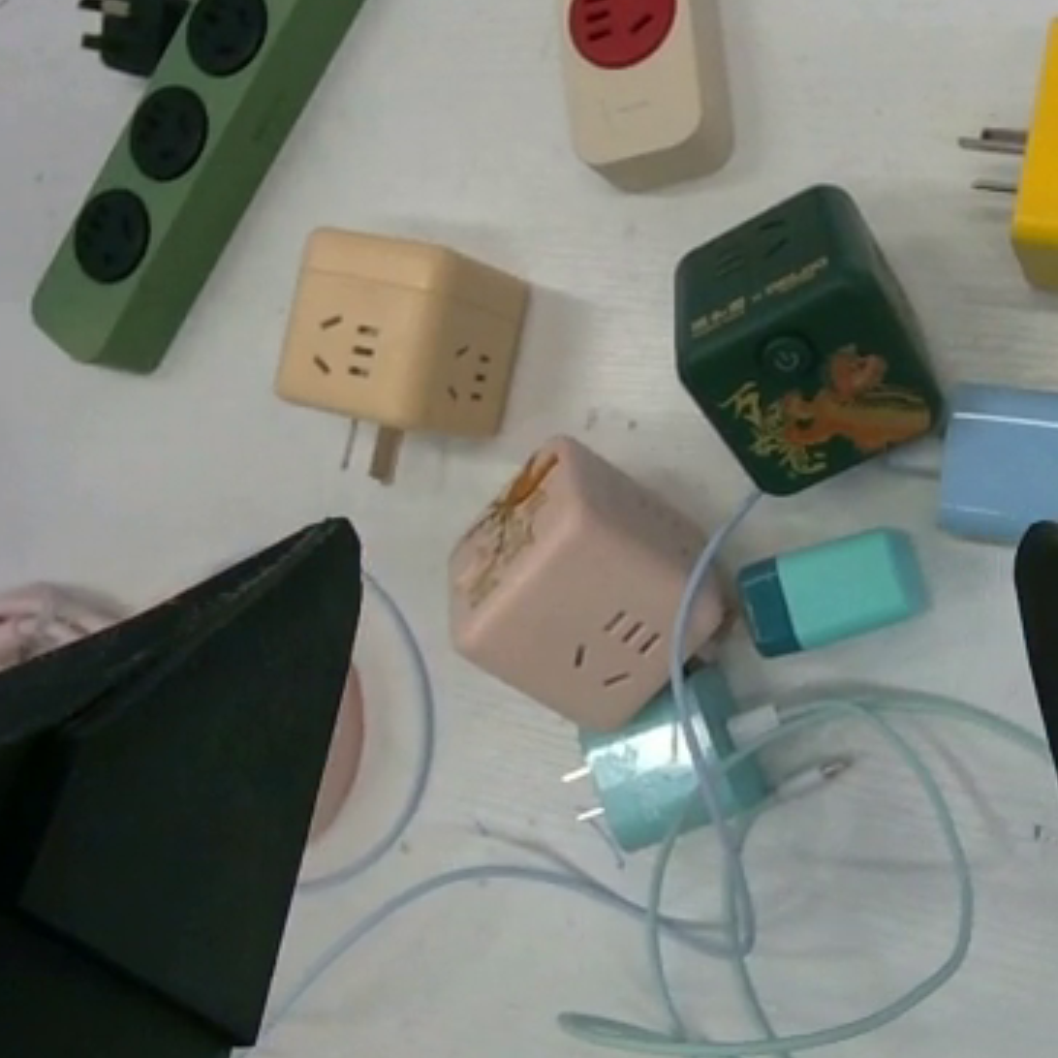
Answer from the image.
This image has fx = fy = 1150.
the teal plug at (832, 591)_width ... 3 centimeters
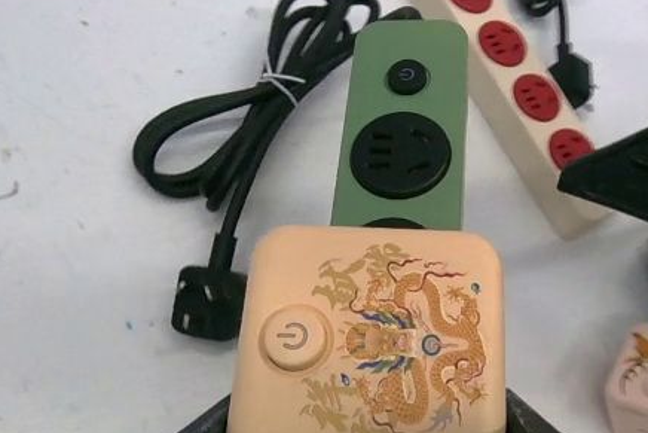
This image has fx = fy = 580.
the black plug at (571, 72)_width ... 3 centimeters
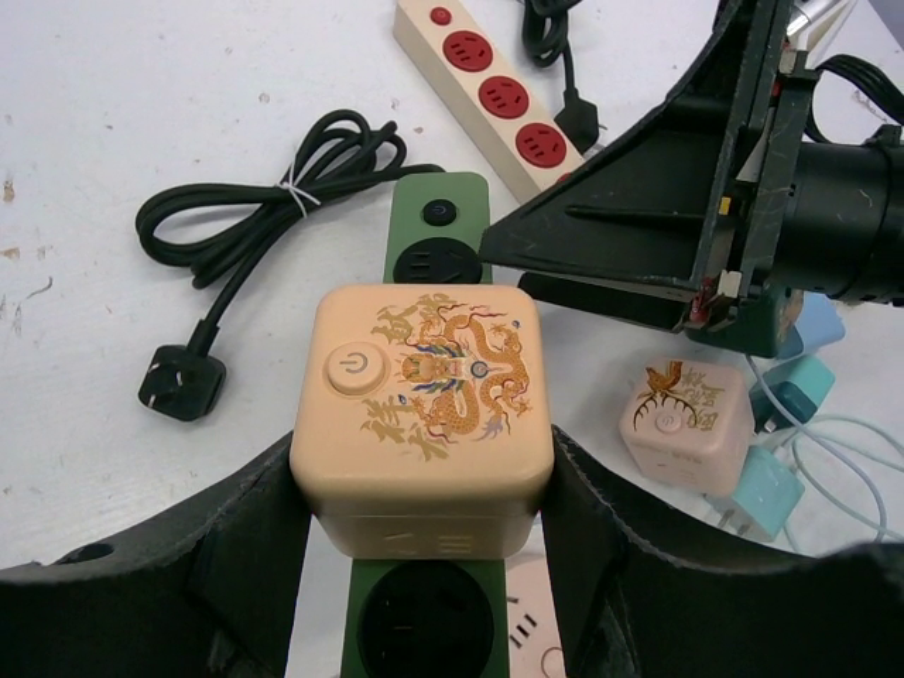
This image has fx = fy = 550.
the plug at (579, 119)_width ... 3 centimeters
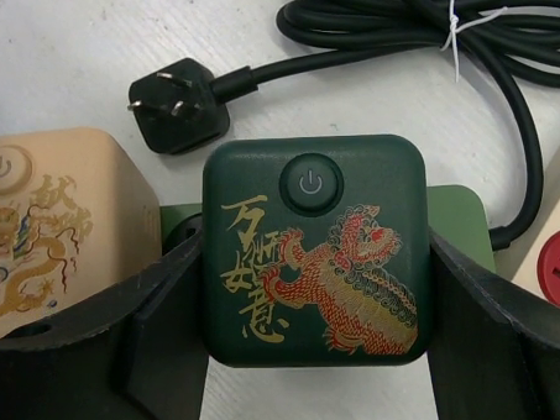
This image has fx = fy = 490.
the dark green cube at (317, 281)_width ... 5 centimeters
